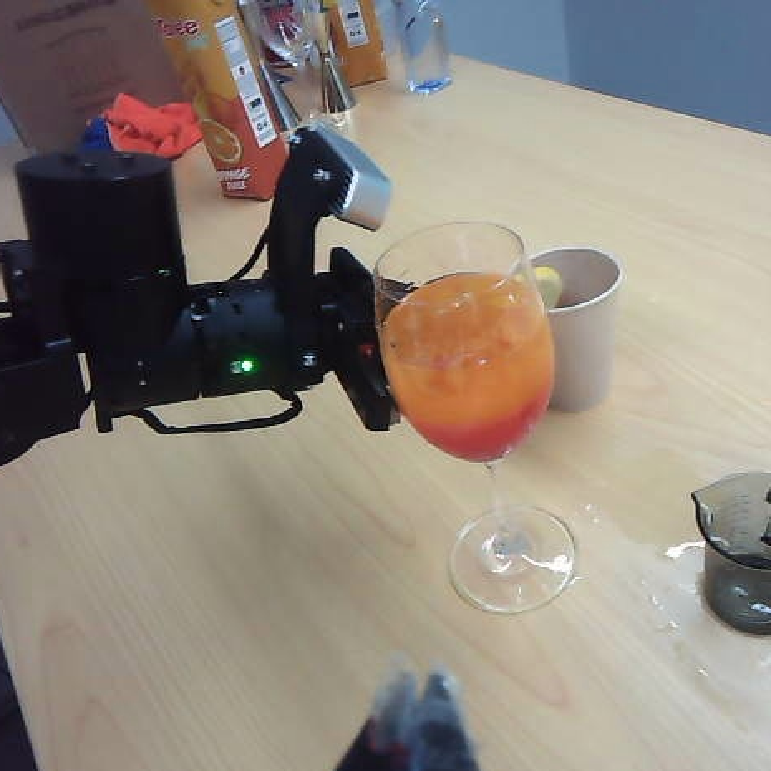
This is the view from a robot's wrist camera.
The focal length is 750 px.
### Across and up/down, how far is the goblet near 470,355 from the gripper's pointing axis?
0.004 metres left, 0.057 metres down

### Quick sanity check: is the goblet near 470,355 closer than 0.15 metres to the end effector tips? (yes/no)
no

